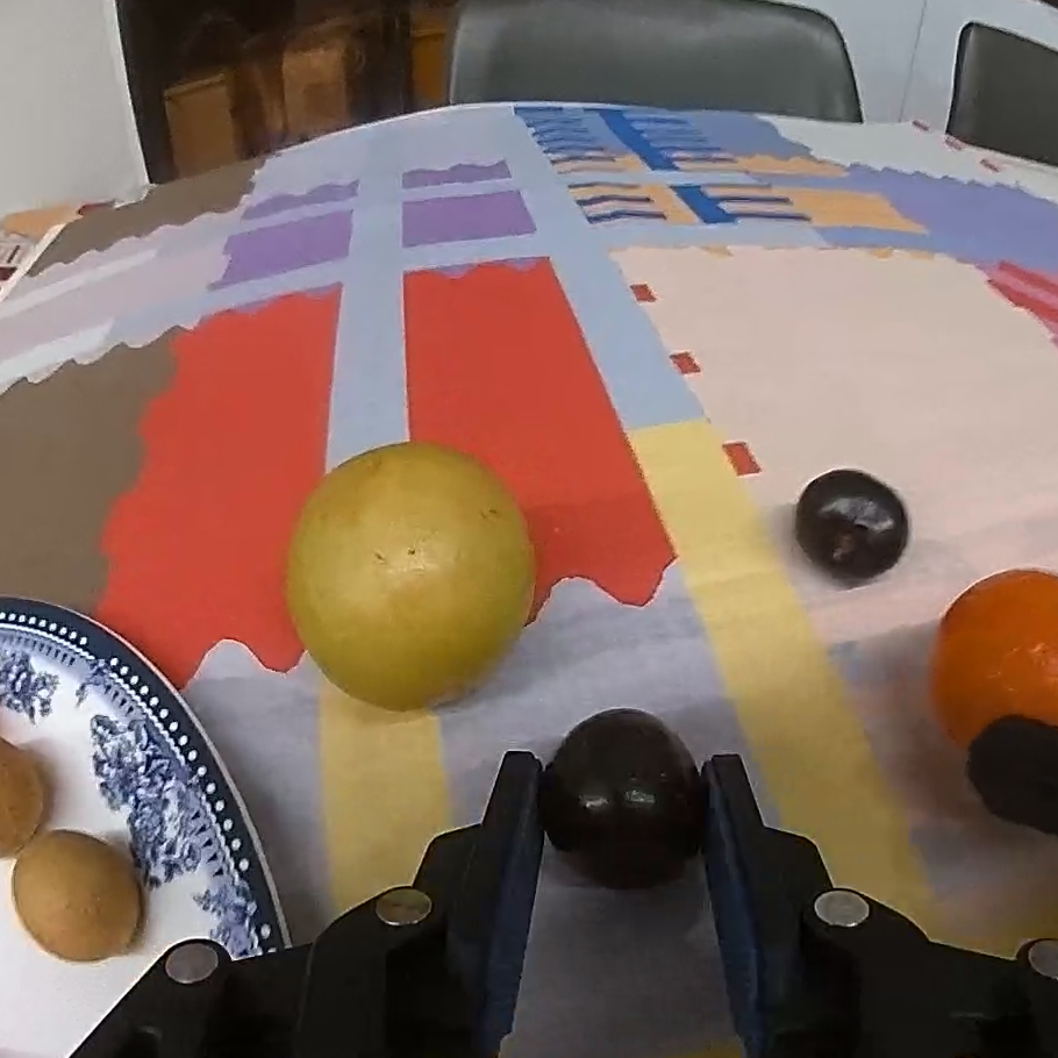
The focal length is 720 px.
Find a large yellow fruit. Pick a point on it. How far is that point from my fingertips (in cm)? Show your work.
Where the fingertips would meet: pixel (620, 780), depth ≈ 13.1 cm
Large yellow fruit: pixel (412, 545), depth ≈ 11.5 cm
Ahead = object depth − fingertip depth = 11.5 − 13.1 = -1.6 cm
Right of the fingertips ≈ -3.4 cm
Down from the fingertips ≈ -4.3 cm
Straight-line distance = √(ahead² + right² + down²) = √((-1.6)² + (-3.4)² + (-4.3)²) = 5.7 cm
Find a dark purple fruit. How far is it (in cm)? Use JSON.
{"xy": [619, 792], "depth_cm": 10.6}
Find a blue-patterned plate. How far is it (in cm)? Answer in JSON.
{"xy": [121, 750], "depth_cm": 11.7}
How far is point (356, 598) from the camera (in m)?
0.113
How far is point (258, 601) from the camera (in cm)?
15.6
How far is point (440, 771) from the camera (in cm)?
13.4
